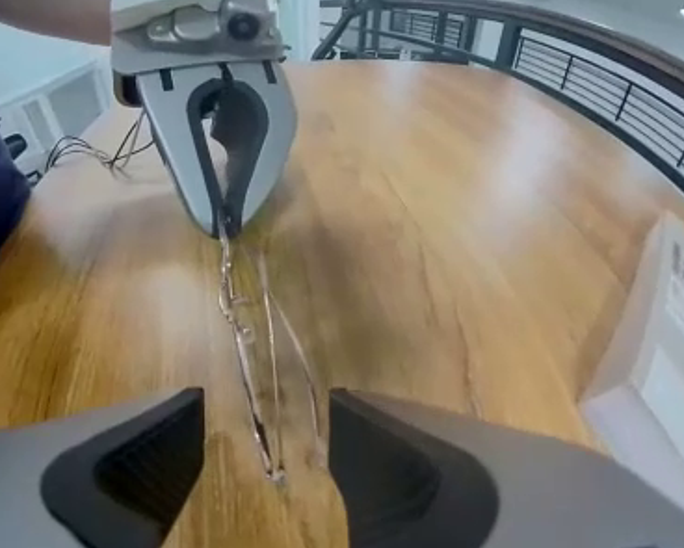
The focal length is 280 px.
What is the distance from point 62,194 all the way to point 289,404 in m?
0.308

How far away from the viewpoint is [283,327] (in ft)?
0.471

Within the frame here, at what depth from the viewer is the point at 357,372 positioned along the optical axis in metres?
0.134

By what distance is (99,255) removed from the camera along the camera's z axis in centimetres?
15.3

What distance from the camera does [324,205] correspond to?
0.211 meters

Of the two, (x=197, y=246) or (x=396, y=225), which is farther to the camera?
(x=396, y=225)

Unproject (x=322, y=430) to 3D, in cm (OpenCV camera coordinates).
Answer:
(-0.6, 6.7, 11.5)

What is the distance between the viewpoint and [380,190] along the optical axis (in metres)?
0.230

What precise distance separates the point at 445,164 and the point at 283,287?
0.686 ft

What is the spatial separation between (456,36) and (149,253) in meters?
6.931

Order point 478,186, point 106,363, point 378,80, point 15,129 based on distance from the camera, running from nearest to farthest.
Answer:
point 106,363
point 478,186
point 378,80
point 15,129

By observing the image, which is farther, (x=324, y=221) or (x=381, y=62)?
(x=381, y=62)

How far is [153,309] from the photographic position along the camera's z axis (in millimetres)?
137

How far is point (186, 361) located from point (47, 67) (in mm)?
2542

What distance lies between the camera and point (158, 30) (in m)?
0.097

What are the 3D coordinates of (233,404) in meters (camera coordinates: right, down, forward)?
(-0.046, 0.060, 0.115)

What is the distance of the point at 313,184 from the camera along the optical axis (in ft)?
0.748

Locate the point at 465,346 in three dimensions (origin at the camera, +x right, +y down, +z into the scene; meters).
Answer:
(0.066, 0.038, 0.150)

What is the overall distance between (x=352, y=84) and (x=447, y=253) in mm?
395

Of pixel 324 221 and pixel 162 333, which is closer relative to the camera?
pixel 162 333

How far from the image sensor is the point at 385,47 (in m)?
4.563

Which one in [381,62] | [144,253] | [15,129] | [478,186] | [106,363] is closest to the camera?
[106,363]

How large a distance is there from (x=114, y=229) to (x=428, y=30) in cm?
680.7
